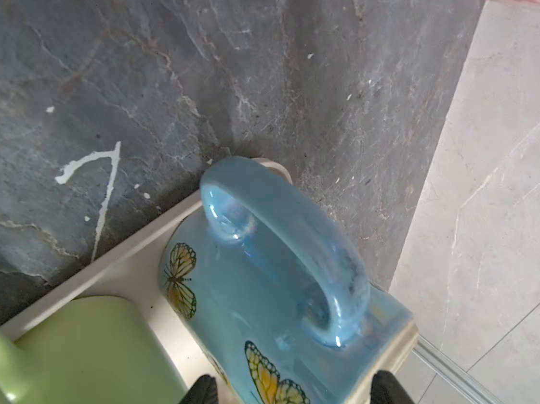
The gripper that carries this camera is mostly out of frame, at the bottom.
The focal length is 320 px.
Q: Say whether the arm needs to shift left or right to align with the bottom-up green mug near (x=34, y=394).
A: left
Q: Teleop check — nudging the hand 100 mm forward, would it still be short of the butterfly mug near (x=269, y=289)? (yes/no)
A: no
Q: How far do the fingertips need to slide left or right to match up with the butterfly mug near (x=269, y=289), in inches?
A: left 0.4 in
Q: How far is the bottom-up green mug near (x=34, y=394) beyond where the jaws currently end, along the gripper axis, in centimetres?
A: approx. 1.5 cm
